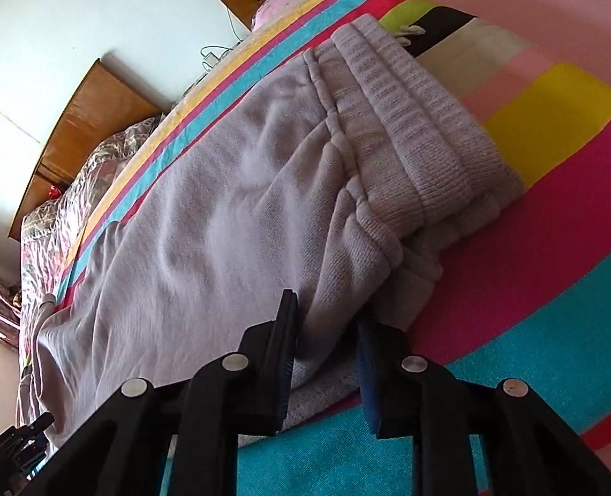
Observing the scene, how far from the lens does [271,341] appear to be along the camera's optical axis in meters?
0.092

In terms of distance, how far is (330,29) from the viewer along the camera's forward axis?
0.904 ft

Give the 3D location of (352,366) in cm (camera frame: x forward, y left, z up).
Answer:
(12.2, -1.8, -4.7)

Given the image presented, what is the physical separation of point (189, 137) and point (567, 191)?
38.4cm

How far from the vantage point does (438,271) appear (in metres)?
0.121

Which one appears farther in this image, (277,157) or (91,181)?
(91,181)

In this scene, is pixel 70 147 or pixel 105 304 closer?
pixel 105 304

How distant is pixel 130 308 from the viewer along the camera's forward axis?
236 mm

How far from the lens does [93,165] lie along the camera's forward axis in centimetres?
136.0

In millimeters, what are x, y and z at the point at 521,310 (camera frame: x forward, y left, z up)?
(97, -76, -24)

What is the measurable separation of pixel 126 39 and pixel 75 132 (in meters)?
0.583

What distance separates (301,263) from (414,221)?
0.153 ft

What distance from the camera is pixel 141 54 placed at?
4.174ft

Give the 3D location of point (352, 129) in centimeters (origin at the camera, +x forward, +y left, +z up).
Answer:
(14.3, -2.1, 5.4)

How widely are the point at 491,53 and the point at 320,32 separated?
0.198m

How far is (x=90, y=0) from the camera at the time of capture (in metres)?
0.968

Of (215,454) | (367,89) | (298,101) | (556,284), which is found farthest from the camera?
(298,101)

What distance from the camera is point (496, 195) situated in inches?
4.42

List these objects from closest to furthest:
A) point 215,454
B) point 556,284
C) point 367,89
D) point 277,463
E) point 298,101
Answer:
1. point 215,454
2. point 556,284
3. point 277,463
4. point 367,89
5. point 298,101

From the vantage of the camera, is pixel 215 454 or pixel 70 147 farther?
pixel 70 147

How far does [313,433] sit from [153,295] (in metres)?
0.152

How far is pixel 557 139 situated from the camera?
4.20 inches

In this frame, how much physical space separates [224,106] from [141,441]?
0.351 meters
